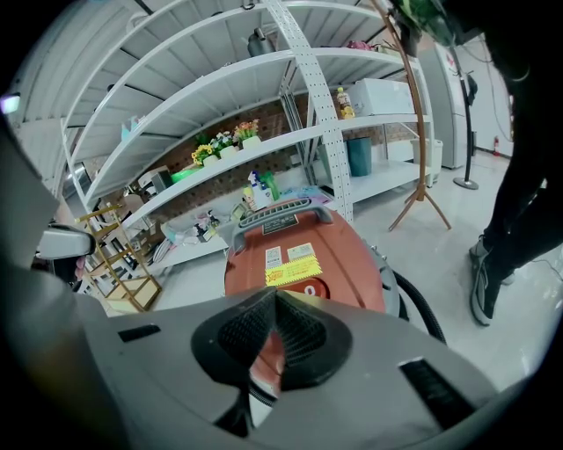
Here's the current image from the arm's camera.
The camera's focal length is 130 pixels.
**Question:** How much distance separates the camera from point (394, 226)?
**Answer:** 61 centimeters.

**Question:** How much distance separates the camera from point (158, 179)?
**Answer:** 59 centimeters.

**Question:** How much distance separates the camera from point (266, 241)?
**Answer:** 20 centimeters.

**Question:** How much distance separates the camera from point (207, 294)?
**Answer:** 71 centimeters.

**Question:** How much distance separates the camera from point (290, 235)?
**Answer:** 19 centimeters.

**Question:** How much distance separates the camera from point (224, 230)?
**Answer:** 40 centimeters.

